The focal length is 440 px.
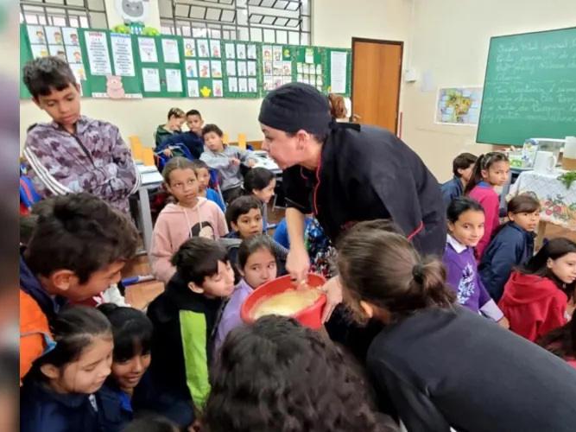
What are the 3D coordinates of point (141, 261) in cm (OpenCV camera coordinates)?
(-105, 33, 320)

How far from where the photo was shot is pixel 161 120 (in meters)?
4.63

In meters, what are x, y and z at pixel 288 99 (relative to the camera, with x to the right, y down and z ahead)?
(0.00, -0.29, 1.11)

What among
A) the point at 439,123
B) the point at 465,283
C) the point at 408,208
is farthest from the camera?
the point at 439,123

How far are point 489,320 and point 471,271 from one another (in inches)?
30.8

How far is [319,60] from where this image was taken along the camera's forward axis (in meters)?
5.23

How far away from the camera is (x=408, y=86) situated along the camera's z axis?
19.3ft

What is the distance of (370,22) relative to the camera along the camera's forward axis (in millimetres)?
5482

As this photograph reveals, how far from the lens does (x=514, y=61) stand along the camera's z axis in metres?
4.32

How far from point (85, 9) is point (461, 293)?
4122 millimetres

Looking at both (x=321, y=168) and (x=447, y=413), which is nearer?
(x=447, y=413)

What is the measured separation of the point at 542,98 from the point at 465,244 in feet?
9.96

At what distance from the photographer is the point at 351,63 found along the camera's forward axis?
545 cm

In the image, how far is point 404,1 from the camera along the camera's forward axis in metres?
5.60

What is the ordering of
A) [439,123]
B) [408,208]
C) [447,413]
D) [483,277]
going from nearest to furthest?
[447,413], [408,208], [483,277], [439,123]

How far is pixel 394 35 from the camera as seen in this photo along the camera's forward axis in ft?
18.7

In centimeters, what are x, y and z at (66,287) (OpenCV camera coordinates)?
(-53, 17, 108)

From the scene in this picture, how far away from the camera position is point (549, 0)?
3.97 meters

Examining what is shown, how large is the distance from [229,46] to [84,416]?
4.24 metres

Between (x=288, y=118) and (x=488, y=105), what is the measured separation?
14.0 feet

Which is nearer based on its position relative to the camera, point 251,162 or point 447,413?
point 447,413

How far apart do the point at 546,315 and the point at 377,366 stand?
111 cm

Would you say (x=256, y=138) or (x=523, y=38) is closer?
(x=523, y=38)
